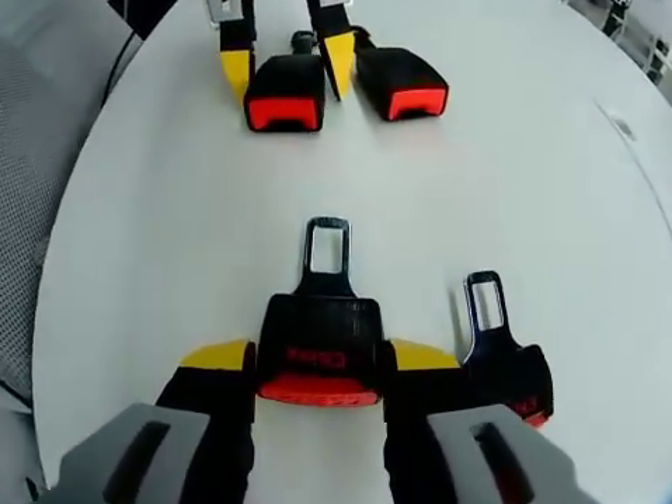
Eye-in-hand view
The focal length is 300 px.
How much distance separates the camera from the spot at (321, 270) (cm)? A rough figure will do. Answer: 15cm
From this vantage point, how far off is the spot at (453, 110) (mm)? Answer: 202mm
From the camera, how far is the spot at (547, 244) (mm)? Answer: 156mm
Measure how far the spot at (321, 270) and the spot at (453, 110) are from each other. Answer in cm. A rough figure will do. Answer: 16cm
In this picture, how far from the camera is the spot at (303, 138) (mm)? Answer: 183mm
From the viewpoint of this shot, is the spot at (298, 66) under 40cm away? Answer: yes
